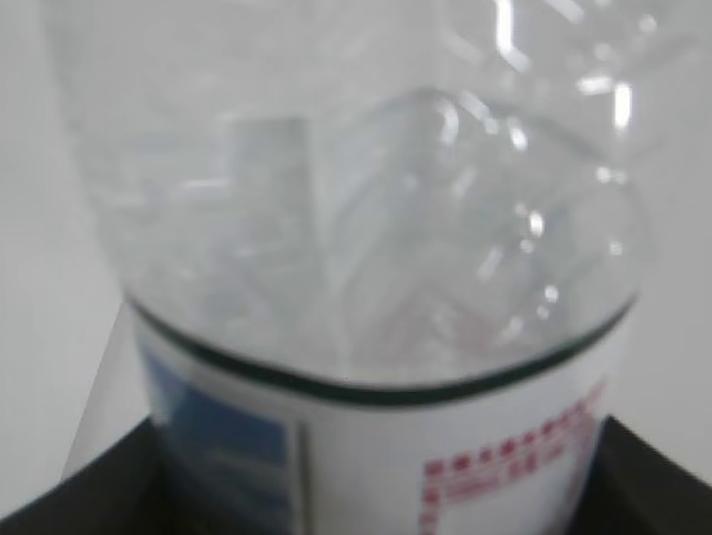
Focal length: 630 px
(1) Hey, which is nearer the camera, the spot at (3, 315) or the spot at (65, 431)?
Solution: the spot at (3, 315)
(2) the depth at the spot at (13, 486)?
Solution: 0.420m
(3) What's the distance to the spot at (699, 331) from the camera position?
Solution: 0.305m
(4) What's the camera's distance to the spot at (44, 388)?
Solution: 0.442m
